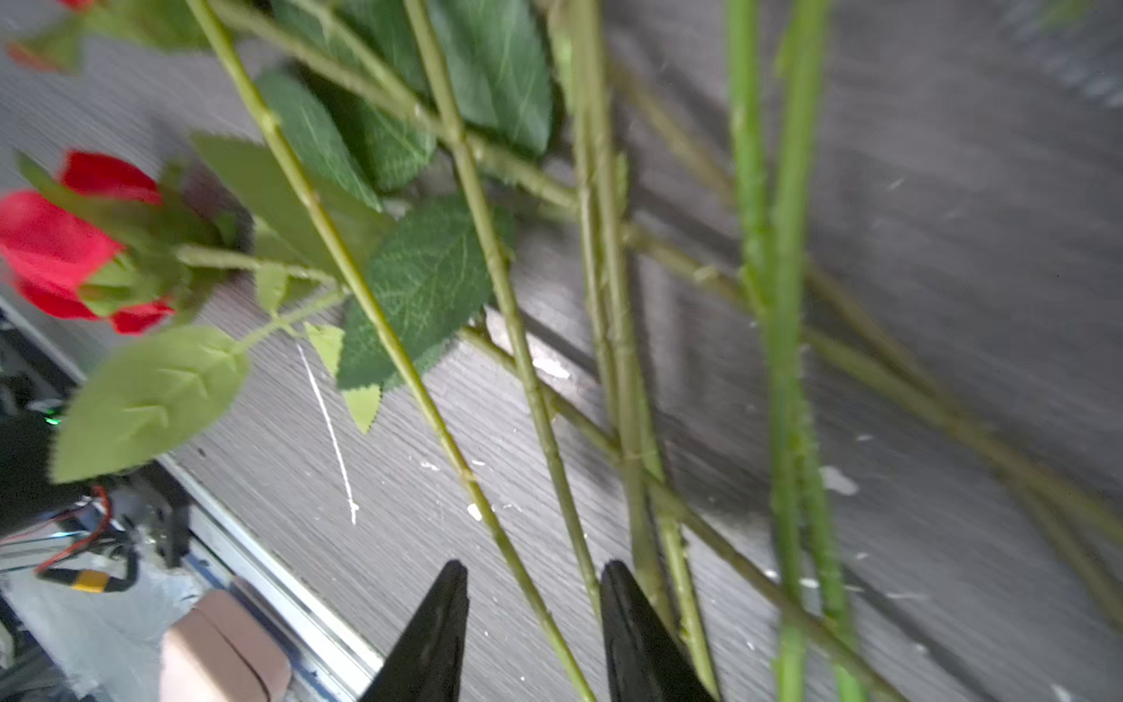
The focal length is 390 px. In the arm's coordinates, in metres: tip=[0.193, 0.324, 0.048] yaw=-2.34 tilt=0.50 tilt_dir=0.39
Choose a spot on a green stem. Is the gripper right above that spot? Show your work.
Green stem: pixel (645, 549)
Where the gripper would land: (583, 497)
Error right in the image ≈ 0.022 m
Error up in the image ≈ 0.000 m
Image right, in the arm's axes = (cos(yaw), sin(yaw)) = (cos(-2.34), sin(-2.34)) = (-0.696, -0.718)
Image up, in the arm's axes = (-sin(yaw), cos(yaw)) = (0.718, -0.696)
Move = error right × image right + error up × image up = 0.022 × (-0.696, -0.718) + 0.000 × (0.718, -0.696) = (-0.015, -0.016) m
New position = tip + move = (0.193, 0.324) + (-0.015, -0.016) = (0.178, 0.308) m
Length of the move = √((-0.015)² + (-0.016)²) = 0.022 m
Lined up (within 0.02 m)? 0.022 ≥ 0.02, so no
